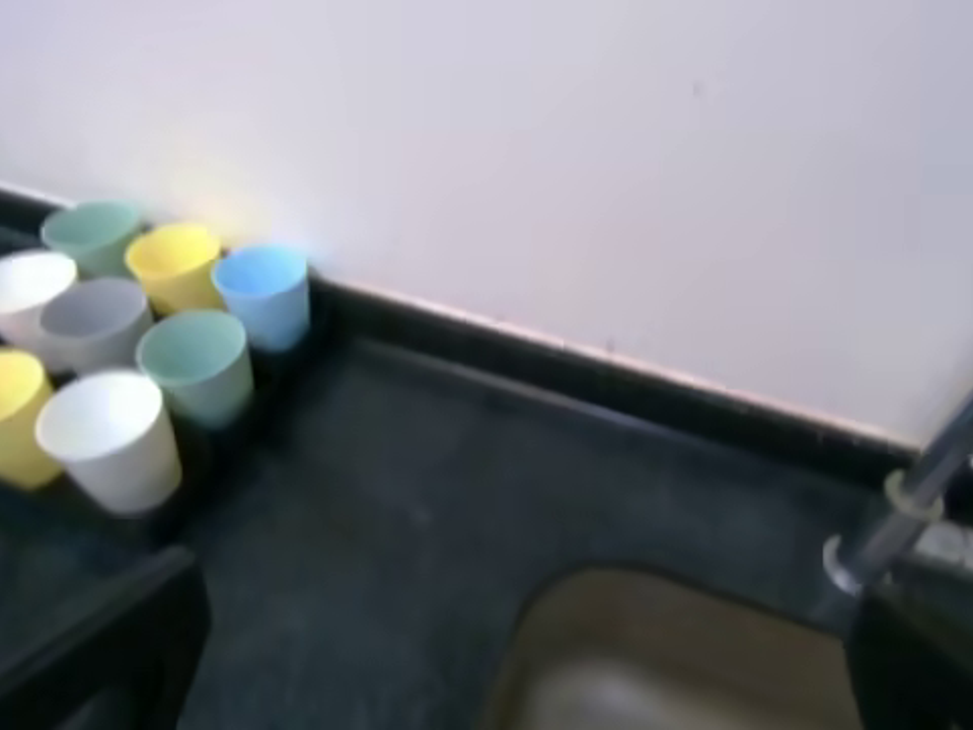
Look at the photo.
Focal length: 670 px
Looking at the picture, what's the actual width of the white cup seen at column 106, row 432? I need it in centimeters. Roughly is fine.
10 centimetres
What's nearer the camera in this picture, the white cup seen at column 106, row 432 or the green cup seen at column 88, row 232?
the white cup
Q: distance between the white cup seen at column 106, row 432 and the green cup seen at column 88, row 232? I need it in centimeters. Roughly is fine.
26 centimetres
